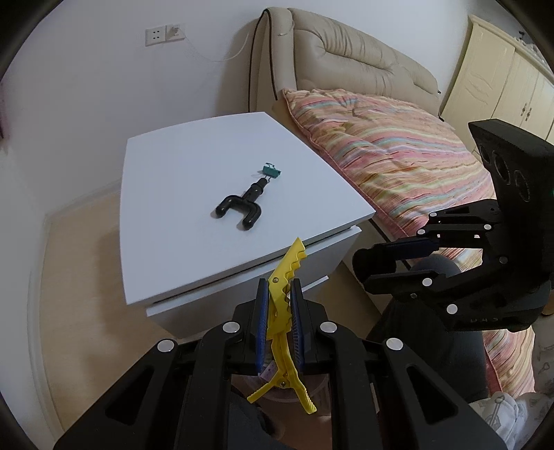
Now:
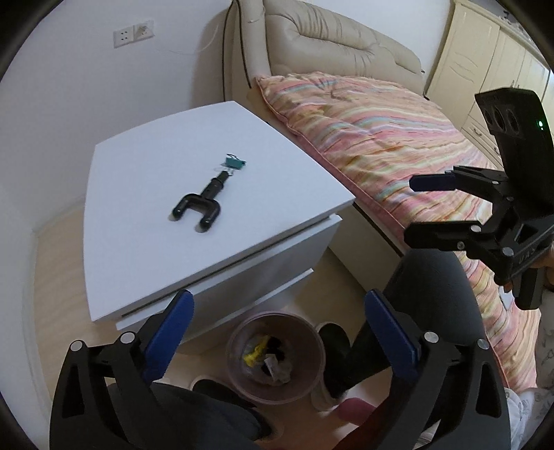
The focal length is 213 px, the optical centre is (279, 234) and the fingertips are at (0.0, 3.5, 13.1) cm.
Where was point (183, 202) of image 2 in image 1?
[226, 202]
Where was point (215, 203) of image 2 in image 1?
[256, 205]
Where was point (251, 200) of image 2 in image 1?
[287, 207]
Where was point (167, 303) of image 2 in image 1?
[201, 294]
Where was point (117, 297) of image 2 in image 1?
[155, 284]
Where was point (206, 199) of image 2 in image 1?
[248, 201]
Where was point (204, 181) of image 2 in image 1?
[241, 185]
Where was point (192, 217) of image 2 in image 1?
[233, 217]
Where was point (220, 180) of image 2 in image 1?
[260, 186]
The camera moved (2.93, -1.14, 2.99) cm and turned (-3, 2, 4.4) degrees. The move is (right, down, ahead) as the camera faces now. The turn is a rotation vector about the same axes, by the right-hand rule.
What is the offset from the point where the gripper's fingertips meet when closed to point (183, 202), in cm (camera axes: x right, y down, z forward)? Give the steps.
Same point in image 1: (226, 202)
Lens distortion: too large to triangulate
Depth ≈ 21.8 cm
Right of the camera ≈ -10.7 cm
Down from the camera ≈ -3.6 cm
From the fingertips = (right, down, depth) - fingertips = (-10.7, -3.6, 21.8) - (0.0, 3.5, 13.1) = (-10.7, -7.1, 8.7) cm
Between the fingers? no
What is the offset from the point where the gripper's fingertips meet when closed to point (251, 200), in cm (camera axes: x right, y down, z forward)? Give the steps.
Same point in image 1: (287, 207)
Lens distortion: small
With the camera's turn undone = (287, 207) rotated by (3, -2, -4.4) degrees = (277, 195)
Parallax in x = 277 - 251 = 26 px
Pixels from centre = 277 - 279 = -2 px
Depth = (focal length · move right - pixels from centre · move ahead) / parallax = (213 · 2.93 - (-2) · 2.99) / 26 = (624.09 - (-5.98)) / 26 = 630.07 / 26 = 24.2 cm
Right of the camera = (x - centre x) · depth / focal length = (251 - 279) · 24.2 / 213 = -3.2 cm
Down from the camera = (y - centre y) · depth / focal length = (200 - 234) · 24.2 / 213 = -3.9 cm
From the fingertips = (right, down, depth) - fingertips = (-3.2, -3.9, 24.2) - (0.0, 3.5, 13.1) = (-3.2, -7.4, 11.1) cm
Between the fingers? no
